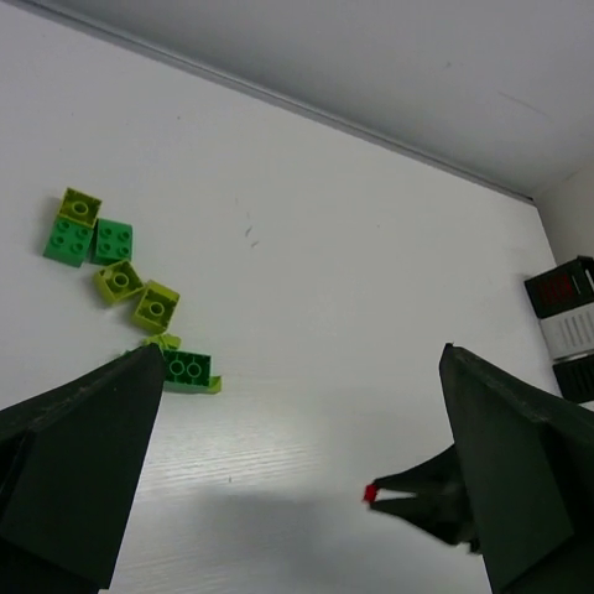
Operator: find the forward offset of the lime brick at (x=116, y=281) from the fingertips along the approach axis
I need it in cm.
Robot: 21.6 centimeters
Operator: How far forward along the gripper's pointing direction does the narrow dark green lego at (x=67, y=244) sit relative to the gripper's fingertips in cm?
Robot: 22.7 centimeters
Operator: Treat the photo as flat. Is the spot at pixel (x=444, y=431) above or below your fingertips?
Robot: below
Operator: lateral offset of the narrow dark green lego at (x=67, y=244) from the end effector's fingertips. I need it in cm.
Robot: left: 21.3 centimeters
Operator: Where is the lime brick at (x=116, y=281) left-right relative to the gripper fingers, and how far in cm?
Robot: left: 17.9 centimeters
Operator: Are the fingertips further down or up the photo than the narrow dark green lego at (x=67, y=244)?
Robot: down
